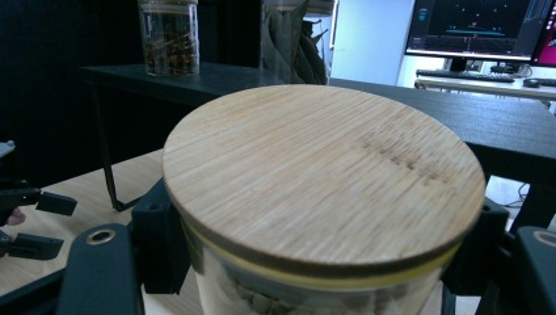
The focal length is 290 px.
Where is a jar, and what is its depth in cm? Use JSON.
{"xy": [167, 16], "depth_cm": 31.3}
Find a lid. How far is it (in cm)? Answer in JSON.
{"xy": [323, 181], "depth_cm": 6.9}
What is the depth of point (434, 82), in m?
1.373
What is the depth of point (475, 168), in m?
0.075
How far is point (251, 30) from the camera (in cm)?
164.1
